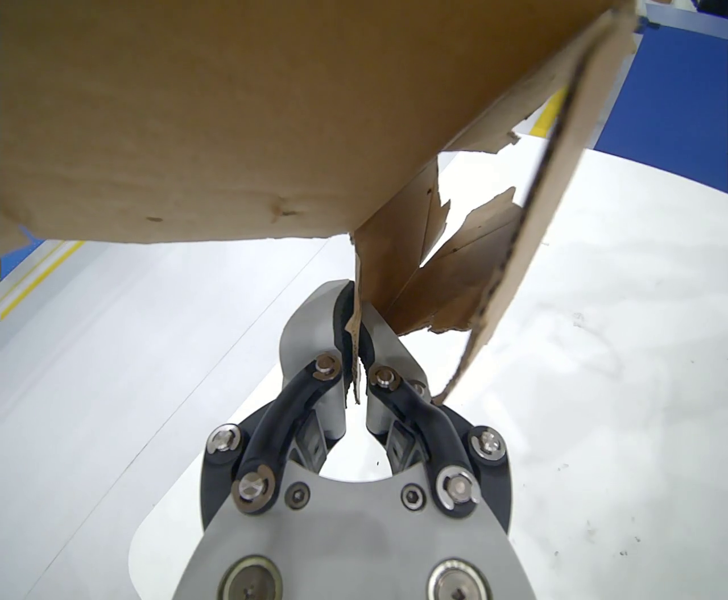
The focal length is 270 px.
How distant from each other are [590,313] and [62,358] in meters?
2.118

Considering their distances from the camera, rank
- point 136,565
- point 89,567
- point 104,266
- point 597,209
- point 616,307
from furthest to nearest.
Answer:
point 104,266, point 89,567, point 597,209, point 616,307, point 136,565

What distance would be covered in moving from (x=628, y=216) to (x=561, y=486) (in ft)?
1.451

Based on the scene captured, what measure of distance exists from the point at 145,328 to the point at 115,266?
64.8cm

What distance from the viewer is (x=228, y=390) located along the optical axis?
1111 millimetres

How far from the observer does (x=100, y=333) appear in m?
1.381

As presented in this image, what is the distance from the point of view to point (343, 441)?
0.325 meters

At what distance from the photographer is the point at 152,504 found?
0.922 meters

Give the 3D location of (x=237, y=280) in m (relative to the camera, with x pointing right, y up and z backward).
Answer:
(-0.611, 0.139, -1.421)

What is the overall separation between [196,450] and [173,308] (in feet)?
2.428

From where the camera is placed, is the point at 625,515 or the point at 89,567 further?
the point at 89,567

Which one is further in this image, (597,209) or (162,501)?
(597,209)

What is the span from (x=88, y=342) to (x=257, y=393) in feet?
5.287

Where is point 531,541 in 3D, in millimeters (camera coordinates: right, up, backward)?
(175, -231, -249)

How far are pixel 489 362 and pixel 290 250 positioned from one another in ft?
4.247

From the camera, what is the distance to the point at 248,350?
3.907 feet

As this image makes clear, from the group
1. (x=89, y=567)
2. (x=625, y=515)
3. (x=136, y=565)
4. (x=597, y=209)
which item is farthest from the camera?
(x=89, y=567)

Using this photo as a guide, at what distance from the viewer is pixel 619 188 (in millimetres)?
453

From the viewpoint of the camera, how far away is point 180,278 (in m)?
1.496

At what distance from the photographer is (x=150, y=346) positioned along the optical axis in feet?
4.205

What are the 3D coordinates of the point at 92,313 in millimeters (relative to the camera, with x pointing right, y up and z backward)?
(-1486, -36, -1468)

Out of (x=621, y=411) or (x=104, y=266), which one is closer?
(x=621, y=411)

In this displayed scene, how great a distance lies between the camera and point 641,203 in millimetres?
428
